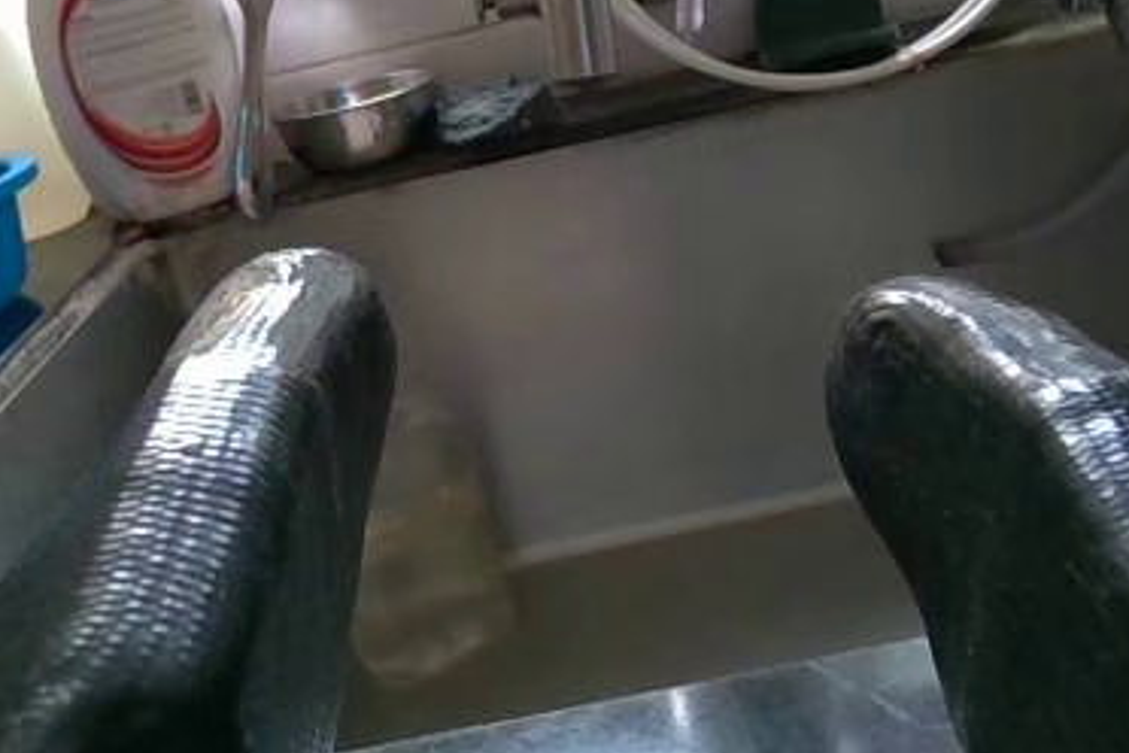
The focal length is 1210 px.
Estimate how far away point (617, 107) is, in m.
0.602
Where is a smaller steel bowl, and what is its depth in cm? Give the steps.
Position in the image: (359, 122)
Edges: (285, 142), (436, 105)
Apparent size = √((436 − 285)² + (142 − 105)²) = 155 px
Real size ≈ 7.7 cm
Depth = focal length × real size / apparent size = 1210 × 7.7 / 155 = 60.1 cm
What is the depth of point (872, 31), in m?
0.592
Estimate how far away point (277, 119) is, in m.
0.607
